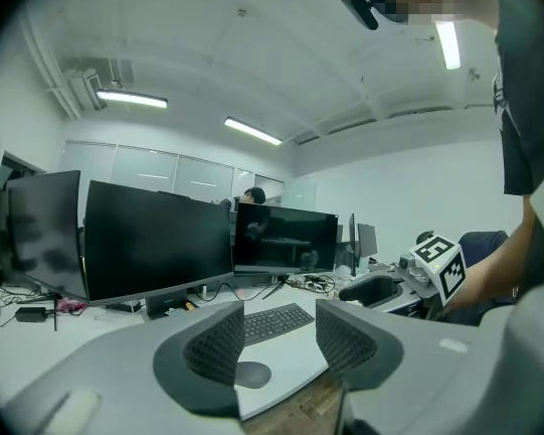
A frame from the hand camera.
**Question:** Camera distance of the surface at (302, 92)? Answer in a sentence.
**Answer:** The camera is separated from the surface at (302, 92) by 2.39 m.

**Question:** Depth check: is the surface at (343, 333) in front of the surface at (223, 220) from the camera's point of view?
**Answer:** Yes.

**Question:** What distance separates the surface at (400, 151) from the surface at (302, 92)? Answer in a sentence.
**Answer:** The estimated distance from the surface at (302, 92) to the surface at (400, 151) is 2.14 m.

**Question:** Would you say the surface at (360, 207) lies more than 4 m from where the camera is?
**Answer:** No.

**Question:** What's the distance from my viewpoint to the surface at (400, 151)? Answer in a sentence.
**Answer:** Measured from the camera, the surface at (400, 151) is 2.14 m away.

